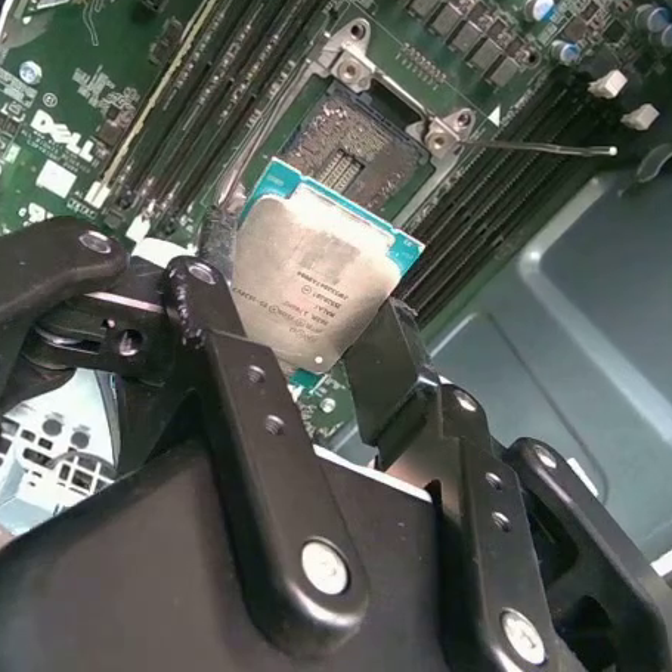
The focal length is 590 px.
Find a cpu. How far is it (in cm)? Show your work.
Pixel: (324, 276)
Edges: (235, 236), (371, 319)
Apparent size = √((371 - 235)² + (319 - 236)²) = 159 px
Actual size ≈ 4.2 cm
Depth = focal length · actual size / apparent size = 590 · 4.2 / 159 = 15.6 cm
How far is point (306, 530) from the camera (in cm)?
6.4
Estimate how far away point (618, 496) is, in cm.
17.6
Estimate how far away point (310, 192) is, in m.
0.14
